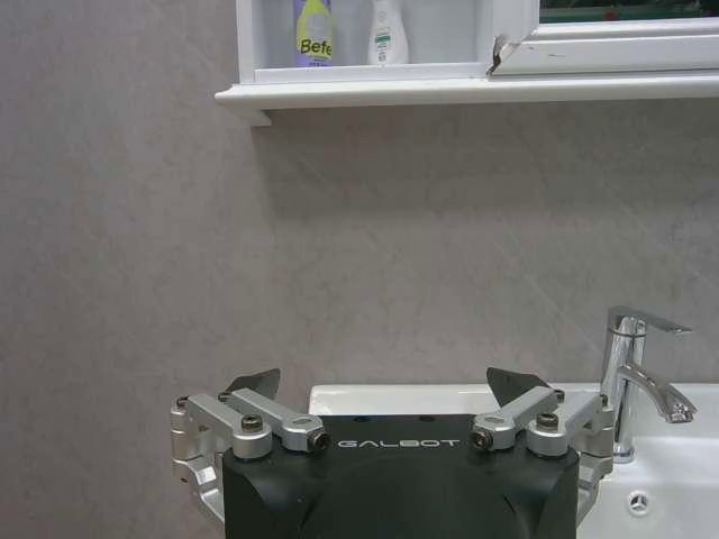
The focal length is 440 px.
**Could you estimate how far the surface at <139, 346> is from the camera, in centimetres? Answer in JSON.**
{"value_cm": 63.9}

**how far is the chrome tap at pixel <631, 376> from the white cabinet at pixel <449, 92> in real life
In centimetres, please. Answer in JSON.**
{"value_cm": 37.9}

**Find the depth of the white cabinet at pixel <449, 92>. In centimetres, please. Answer in JSON.**
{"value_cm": 46.0}

**Which one is closer to the lens, the chrome tap at pixel <631, 376> or the surface at <9, 272>, in this image? Answer in JSON.**
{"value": "chrome tap at pixel <631, 376>"}

**camera to the surface at <327, 122> distance pls
In centimetres, please. Answer in JSON.**
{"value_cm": 58.2}

**Distance of the surface at <654, 334> from the lens, in centimetres? Answer in JSON.**
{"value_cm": 55.9}

**How far is the surface at <480, 308> located from the surface at <9, 272>, in centimetres? Answer in JSON.**
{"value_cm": 67.3}

**Find the difference in distance from the camera, the surface at <346, 217> versus the surface at <314, 55>. In centimetres, please. Answer in JSON.**
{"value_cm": 10.3}

